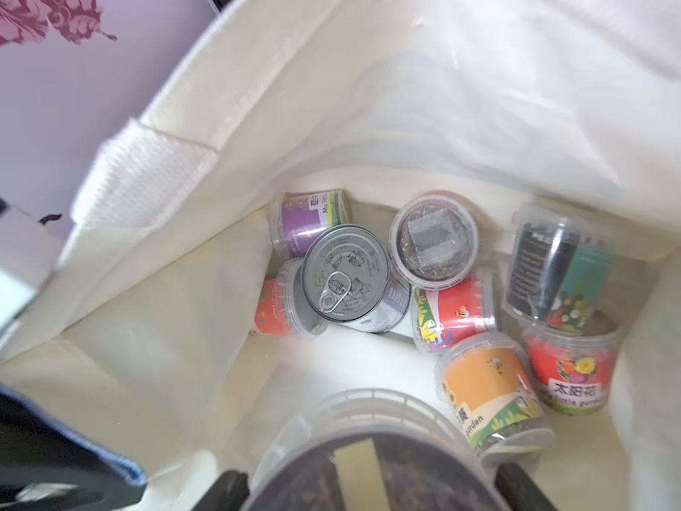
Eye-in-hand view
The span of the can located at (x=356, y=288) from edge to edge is 71 mm.
